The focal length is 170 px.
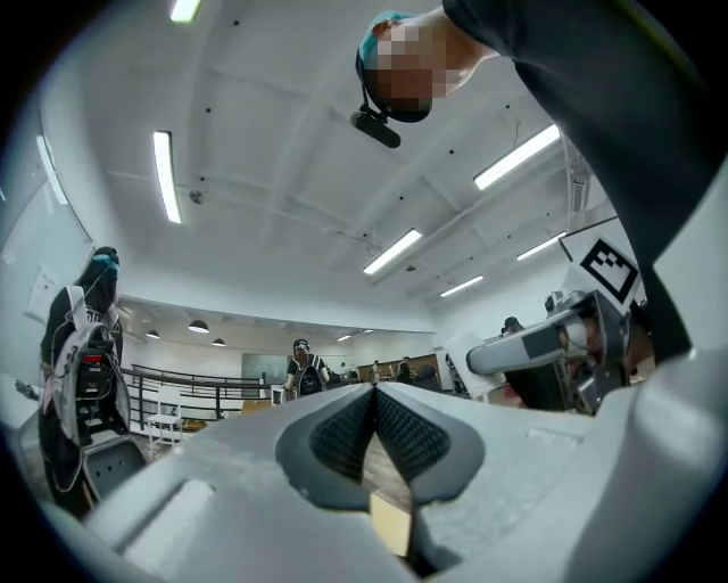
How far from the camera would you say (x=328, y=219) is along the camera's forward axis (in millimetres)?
2825

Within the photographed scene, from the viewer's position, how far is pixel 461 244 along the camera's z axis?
3473 mm

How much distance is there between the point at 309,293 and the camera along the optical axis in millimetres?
3403

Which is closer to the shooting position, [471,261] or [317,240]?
[317,240]

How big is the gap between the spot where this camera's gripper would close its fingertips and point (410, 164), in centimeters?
271.8

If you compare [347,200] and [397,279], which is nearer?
[347,200]

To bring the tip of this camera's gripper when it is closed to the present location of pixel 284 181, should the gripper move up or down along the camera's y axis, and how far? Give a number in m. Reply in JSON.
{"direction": "up", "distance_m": 1.691}

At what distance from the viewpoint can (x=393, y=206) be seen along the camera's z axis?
2706mm

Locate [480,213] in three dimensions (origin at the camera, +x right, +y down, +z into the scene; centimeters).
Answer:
(192.6, -143.5, 250.3)

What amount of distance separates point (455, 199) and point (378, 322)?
3.12 meters

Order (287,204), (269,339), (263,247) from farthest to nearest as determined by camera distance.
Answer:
(269,339) → (263,247) → (287,204)

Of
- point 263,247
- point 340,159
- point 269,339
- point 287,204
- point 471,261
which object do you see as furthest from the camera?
point 269,339

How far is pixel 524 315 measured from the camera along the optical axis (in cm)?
351.3

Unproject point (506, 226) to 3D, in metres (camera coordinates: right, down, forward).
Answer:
(2.891, -1.478, 2.895)

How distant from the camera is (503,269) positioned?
3860 millimetres

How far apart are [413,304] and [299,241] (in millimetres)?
3748

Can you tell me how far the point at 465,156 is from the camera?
6.084 ft

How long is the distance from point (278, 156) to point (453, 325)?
585.8cm

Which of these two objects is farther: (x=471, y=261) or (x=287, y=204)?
(x=471, y=261)

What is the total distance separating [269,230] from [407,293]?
4130 millimetres

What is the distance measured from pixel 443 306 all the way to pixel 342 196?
4.62m

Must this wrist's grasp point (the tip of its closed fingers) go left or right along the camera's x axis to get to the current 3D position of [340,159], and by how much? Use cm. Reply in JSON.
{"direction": "left", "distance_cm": 40.6}

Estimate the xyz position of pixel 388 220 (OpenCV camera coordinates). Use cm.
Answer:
(34.0, -138.2, 296.2)

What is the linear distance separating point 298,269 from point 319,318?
1.13 meters

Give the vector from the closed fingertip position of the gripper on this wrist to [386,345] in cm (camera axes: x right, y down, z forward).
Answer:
(64.7, 195.1, 657.6)

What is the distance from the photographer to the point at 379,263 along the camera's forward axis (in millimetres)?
2725

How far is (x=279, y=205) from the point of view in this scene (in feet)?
7.75
